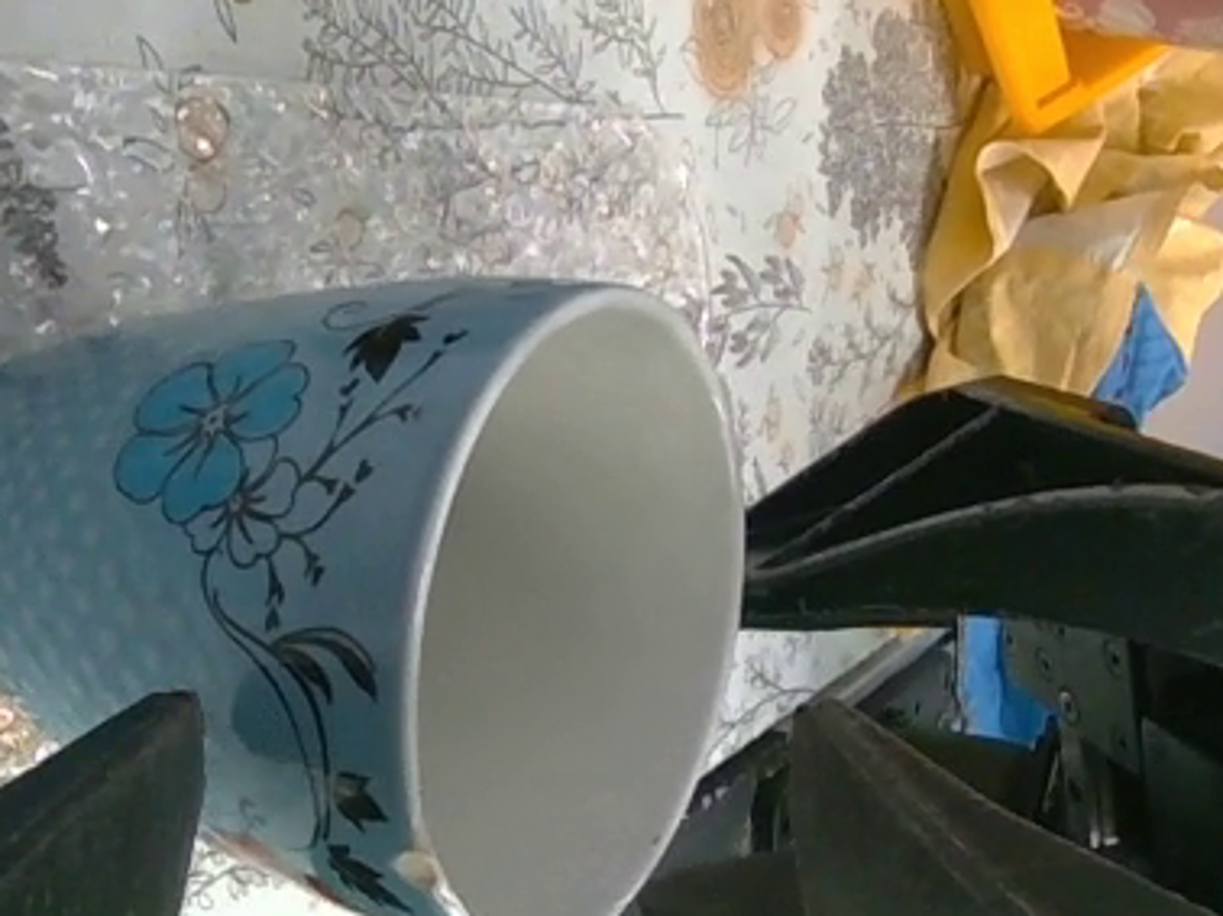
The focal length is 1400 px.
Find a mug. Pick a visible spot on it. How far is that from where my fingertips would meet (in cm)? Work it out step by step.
Where the fingertips would meet: at (497, 721), depth ≈ 14.9 cm
Mug: at (354, 513), depth ≈ 14.3 cm
Ahead = object depth - fingertip depth = 14.3 - 14.9 = -0.6 cm
Right of the fingertips ≈ -1.5 cm
Down from the fingertips ≈ -2.2 cm
Distance = √(ahead² + right² + down²) = √((-0.6)² + (-1.5)² + (-2.2)²) = 2.7 cm
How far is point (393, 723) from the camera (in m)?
0.137
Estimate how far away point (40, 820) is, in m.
0.105
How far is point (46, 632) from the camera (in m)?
0.173
